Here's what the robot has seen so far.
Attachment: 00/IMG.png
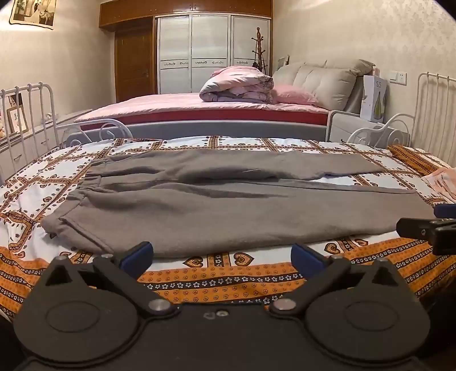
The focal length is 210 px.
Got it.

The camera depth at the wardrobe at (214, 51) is 3.308 m.
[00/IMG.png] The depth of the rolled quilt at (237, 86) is 1.376 m.
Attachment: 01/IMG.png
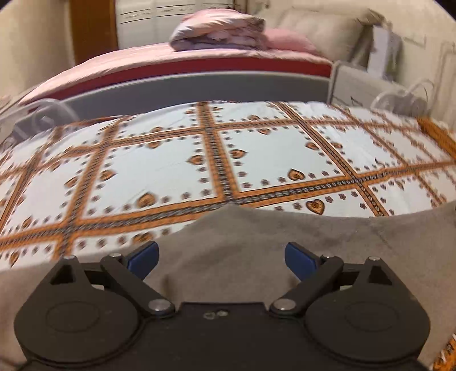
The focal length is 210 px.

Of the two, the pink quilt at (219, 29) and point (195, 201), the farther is the pink quilt at (219, 29).
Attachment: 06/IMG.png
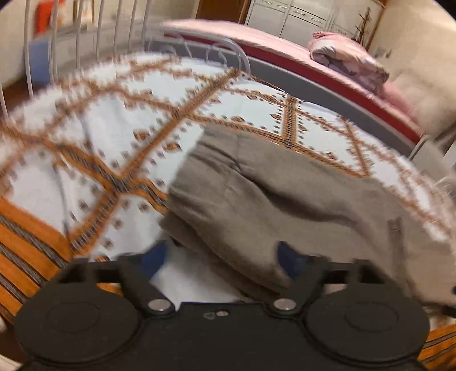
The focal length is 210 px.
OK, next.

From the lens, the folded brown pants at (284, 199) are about 0.226 m away.
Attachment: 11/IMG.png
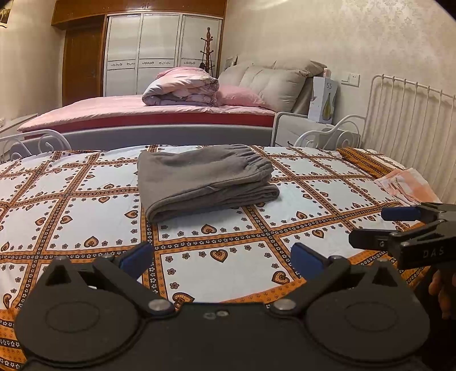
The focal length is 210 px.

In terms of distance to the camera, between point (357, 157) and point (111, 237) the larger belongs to point (357, 157).
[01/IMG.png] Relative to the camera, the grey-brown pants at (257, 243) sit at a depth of 0.175 m.
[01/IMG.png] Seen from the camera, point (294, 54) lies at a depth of 0.983 m.
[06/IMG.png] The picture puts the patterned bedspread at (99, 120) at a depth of 0.287 m.
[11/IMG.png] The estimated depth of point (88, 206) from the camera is 0.369 m.
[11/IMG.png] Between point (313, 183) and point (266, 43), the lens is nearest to point (313, 183).
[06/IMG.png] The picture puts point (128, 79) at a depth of 0.406 m.
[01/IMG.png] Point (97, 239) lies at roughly 0.199 m from the camera.
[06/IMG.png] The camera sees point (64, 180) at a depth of 0.202 m.
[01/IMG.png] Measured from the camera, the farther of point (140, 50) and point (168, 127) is point (140, 50).
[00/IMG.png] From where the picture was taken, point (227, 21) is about 2.999 m away.
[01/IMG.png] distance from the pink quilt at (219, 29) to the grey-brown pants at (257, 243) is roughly 1.179 m
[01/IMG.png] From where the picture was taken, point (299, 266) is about 0.110 m away.
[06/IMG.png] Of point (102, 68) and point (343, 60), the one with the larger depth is point (343, 60).
